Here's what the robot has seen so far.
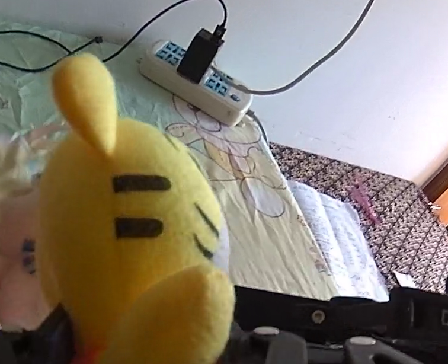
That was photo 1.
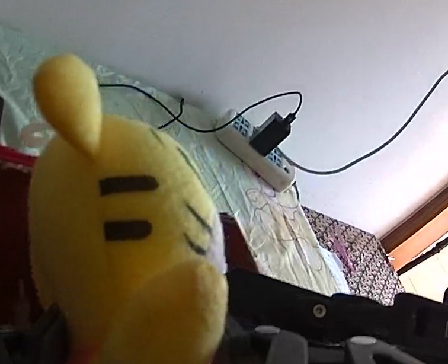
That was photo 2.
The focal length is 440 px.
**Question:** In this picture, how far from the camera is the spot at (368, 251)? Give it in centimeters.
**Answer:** 140.1

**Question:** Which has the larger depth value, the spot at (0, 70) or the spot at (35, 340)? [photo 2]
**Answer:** spot at (0, 70)

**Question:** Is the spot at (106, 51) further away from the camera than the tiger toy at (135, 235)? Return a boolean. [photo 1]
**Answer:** true

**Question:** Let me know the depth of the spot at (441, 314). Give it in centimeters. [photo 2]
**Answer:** 14.4

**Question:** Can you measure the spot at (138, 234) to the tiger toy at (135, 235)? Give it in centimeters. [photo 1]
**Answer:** 0.1

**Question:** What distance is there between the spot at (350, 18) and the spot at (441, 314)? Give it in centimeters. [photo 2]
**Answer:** 72.2

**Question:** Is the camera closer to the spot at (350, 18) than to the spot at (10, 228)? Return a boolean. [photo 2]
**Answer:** false

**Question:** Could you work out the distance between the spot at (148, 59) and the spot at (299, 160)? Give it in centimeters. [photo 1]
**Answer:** 45.3

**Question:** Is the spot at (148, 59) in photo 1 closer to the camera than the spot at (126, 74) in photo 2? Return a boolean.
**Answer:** true

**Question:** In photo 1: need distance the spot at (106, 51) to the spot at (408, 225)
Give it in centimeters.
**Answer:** 84.5

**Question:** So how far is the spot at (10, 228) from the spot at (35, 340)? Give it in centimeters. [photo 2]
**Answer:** 16.9

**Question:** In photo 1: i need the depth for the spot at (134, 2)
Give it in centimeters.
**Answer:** 59.7

